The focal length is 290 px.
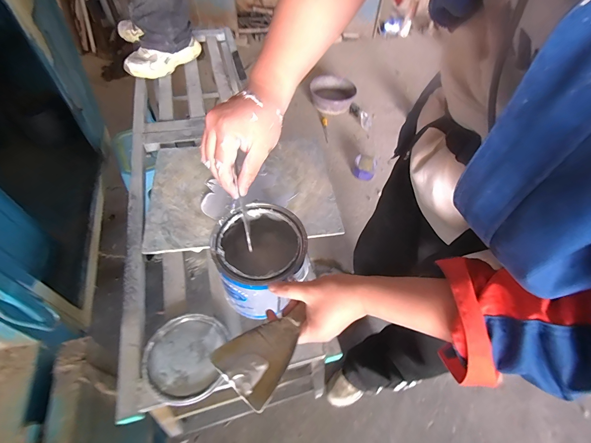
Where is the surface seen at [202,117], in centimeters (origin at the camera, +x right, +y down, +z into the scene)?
(-29.3, -32.8, 92.3)

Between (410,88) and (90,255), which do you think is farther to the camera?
(410,88)

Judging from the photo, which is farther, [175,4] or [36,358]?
[175,4]

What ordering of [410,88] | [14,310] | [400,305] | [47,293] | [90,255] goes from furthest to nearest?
[410,88] > [90,255] > [47,293] > [14,310] > [400,305]

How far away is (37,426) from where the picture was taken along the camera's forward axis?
0.412 meters

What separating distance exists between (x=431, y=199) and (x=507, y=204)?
181 millimetres

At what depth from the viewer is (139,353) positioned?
1.650ft

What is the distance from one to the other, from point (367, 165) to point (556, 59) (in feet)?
5.332

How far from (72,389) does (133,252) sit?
25.5 centimetres

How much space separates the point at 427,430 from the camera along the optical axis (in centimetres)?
108.5

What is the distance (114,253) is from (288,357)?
135.5 cm

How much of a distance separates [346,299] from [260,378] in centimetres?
13.3

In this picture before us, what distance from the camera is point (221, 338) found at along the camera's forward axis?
1.720ft

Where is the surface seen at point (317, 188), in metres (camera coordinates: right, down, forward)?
(0.055, -0.083, 0.744)

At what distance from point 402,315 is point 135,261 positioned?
525mm

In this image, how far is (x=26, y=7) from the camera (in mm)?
831

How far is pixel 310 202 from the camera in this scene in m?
0.718

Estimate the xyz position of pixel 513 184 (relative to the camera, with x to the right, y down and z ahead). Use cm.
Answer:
(14.6, -2.5, 19.6)

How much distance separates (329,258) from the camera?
1.442m

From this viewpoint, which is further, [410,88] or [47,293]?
[410,88]

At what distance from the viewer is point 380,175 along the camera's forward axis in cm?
181.5

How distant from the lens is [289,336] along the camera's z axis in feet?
1.208

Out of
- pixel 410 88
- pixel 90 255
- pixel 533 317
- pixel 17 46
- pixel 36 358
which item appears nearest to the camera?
pixel 533 317
